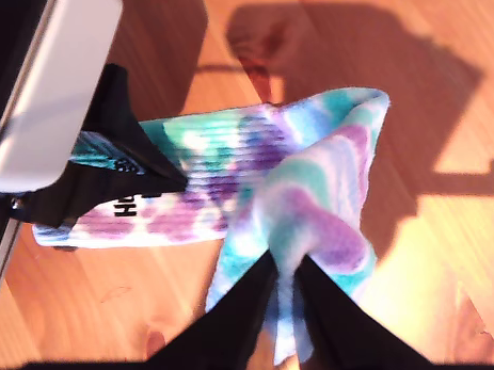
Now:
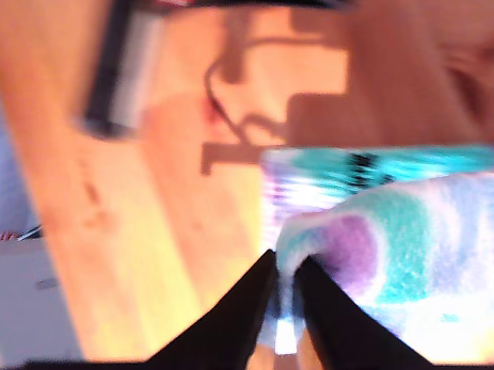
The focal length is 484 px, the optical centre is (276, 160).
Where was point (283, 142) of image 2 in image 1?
hidden
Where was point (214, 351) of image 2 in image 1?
on the gripper
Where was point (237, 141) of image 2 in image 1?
hidden
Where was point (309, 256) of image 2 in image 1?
moved
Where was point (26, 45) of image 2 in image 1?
out of view
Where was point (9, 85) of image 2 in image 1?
out of view
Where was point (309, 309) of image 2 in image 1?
on the gripper
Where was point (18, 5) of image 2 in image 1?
out of view
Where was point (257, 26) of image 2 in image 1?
hidden
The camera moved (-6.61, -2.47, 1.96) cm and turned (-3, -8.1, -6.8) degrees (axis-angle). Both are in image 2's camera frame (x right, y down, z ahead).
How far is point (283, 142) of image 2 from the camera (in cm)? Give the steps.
In image 1: hidden, so can't triangulate
Depth ≈ 28.8 cm
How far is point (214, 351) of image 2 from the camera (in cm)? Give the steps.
In image 1: it moves with the camera, so can't triangulate
Depth ≈ 8.1 cm
